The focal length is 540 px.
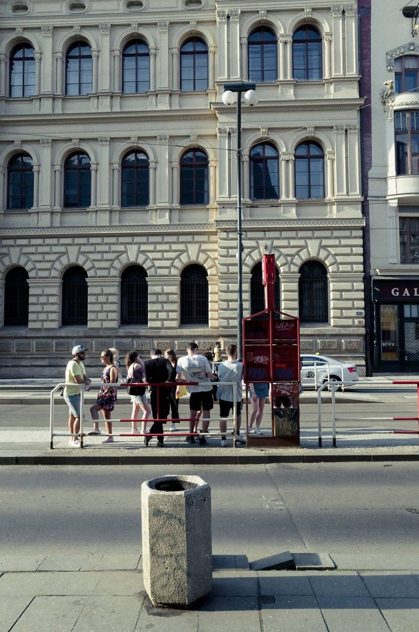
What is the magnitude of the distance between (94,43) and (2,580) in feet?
89.3

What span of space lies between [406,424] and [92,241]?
1801 cm

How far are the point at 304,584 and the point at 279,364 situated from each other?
540 centimetres

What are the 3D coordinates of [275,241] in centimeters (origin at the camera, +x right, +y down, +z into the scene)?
(303, -341, 2494)

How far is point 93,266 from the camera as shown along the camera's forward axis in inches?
1019

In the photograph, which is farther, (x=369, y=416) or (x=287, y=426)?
(x=369, y=416)

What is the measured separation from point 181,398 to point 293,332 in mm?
10258

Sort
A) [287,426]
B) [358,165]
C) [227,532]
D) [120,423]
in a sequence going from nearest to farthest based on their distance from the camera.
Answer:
[227,532] < [287,426] < [120,423] < [358,165]

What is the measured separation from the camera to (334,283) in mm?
24734

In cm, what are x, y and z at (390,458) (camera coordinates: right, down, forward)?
(304, 240, 912)

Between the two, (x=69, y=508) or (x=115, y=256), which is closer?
(x=69, y=508)

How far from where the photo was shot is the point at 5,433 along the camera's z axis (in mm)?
11312

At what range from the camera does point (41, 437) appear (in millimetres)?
10852

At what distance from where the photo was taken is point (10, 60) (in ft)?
89.7

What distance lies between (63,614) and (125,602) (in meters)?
0.46

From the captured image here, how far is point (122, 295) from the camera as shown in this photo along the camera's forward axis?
26109 millimetres

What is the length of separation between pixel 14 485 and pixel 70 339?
18191 millimetres

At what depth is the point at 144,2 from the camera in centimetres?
2639

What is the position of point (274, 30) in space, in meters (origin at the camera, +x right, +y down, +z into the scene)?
(3.10, -13.55, 25.75)

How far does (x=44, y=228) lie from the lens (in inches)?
1029

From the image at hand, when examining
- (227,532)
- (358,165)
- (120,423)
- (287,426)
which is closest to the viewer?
(227,532)

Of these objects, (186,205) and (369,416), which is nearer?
(369,416)

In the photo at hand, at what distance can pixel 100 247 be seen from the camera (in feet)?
85.1
